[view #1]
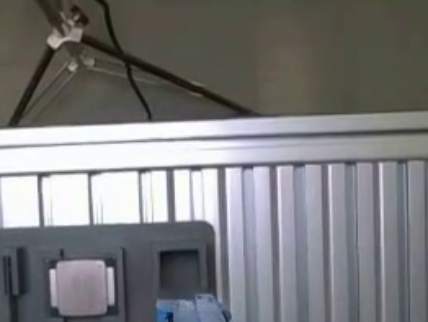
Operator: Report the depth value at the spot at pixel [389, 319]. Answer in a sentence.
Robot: The camera is 516 millimetres from the spot at pixel [389, 319].
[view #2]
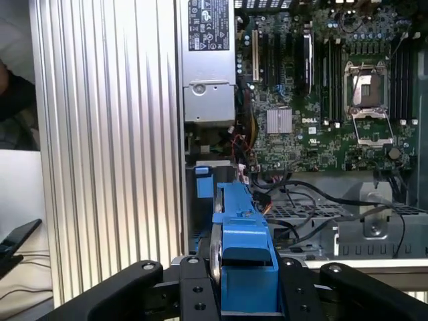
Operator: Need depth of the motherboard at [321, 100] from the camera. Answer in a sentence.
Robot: It's 481 millimetres away.
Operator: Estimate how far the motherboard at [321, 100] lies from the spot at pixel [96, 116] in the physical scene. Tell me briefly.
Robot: ~431 millimetres
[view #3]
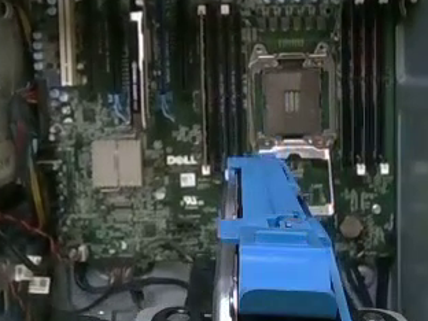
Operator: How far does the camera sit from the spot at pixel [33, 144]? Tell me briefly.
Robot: 480 millimetres or so.
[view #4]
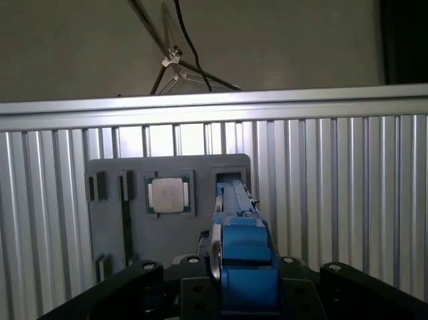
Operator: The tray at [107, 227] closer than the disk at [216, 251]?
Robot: no
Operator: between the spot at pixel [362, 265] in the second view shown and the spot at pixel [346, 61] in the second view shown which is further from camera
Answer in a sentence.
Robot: The farther one is the spot at pixel [346, 61] in the second view shown.
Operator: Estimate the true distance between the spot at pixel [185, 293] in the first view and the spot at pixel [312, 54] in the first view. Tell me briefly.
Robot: Straight line: 976 millimetres.
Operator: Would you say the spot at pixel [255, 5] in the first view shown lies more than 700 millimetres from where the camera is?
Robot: yes
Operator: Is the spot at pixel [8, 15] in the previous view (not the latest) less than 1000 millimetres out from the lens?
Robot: yes
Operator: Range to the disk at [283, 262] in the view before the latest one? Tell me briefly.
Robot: Somewhere near 116 millimetres.
